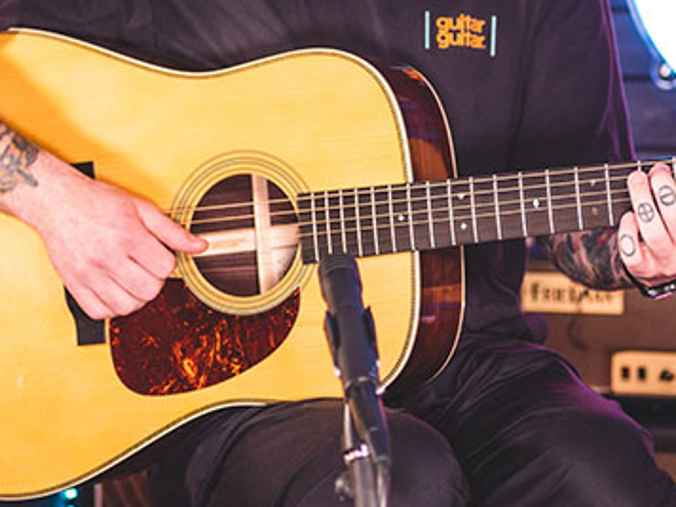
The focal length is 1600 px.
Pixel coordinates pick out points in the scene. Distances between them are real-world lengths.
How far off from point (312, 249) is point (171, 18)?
458mm

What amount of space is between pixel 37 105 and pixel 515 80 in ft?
2.13

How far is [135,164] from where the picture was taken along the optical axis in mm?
2025

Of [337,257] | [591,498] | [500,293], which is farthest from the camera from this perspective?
[500,293]

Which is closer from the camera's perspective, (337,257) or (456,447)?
(337,257)

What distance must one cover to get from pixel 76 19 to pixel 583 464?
0.92m

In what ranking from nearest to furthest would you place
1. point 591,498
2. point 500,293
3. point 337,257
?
point 337,257 < point 591,498 < point 500,293

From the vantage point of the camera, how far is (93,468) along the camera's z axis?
6.43ft

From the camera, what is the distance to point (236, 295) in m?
1.95

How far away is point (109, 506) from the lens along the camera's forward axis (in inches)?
123

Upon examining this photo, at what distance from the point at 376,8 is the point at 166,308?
1.70 feet

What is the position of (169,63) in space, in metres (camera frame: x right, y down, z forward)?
(-0.22, -0.24, 2.08)

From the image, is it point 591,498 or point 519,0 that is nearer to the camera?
point 591,498

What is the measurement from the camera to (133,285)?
6.31 feet

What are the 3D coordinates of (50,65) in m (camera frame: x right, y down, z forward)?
(-0.37, -0.24, 2.09)

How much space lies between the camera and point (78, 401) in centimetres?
197

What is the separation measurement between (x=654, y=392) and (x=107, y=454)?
4.22 feet

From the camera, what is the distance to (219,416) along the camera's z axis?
1.96 meters

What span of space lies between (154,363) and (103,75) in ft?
1.27

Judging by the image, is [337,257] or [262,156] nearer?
[337,257]

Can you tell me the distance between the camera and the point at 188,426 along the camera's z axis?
197 cm

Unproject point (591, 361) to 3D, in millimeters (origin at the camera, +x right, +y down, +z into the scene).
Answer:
(472, 202, 2959)

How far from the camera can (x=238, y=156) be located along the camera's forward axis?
1.98 meters
